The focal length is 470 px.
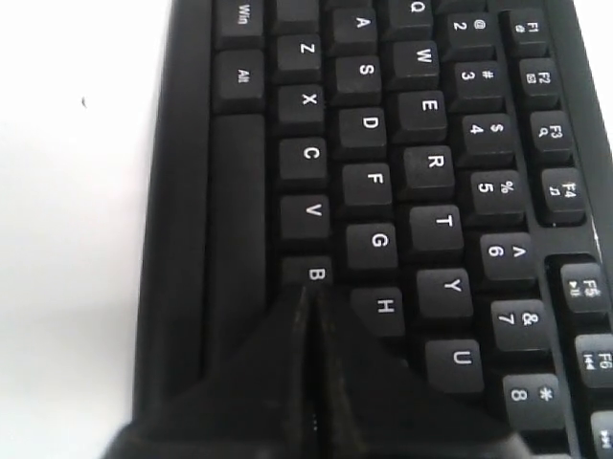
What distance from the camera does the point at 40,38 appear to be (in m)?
0.183

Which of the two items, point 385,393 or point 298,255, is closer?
point 385,393

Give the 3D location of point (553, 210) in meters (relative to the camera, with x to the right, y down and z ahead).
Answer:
(0.071, 0.000, 0.137)

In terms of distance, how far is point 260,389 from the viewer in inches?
2.66

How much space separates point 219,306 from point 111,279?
0.044 metres

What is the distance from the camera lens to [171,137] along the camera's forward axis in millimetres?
154

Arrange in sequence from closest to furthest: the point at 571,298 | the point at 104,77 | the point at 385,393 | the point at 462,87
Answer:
the point at 385,393 → the point at 571,298 → the point at 462,87 → the point at 104,77

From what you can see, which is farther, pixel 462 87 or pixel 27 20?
pixel 27 20

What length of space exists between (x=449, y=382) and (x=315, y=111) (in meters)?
0.088

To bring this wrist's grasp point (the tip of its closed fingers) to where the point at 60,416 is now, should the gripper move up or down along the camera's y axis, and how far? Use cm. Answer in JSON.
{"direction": "down", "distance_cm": 2.8}

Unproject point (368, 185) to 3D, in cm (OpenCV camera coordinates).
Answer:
(1.9, -0.7, 14.2)

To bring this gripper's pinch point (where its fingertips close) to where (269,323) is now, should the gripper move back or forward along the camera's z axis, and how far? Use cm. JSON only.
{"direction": "back", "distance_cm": 2.8}

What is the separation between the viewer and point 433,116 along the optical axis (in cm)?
14.8

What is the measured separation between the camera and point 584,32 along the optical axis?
183 mm

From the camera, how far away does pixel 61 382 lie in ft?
0.475

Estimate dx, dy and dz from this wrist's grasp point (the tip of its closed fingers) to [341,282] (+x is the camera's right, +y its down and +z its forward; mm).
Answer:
(9, -13, 15)

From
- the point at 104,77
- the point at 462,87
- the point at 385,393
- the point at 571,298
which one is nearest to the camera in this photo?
the point at 385,393

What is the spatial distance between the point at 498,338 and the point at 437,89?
0.260 ft

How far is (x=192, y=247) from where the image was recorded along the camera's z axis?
14.1 centimetres

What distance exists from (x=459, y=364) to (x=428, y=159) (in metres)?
0.059

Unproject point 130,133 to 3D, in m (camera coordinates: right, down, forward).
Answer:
(-0.063, -0.028, 0.170)

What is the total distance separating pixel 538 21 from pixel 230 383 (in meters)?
0.153

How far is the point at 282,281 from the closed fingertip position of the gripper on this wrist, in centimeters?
2.1

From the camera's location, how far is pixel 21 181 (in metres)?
0.165

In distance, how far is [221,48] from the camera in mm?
161

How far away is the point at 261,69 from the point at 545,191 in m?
0.095
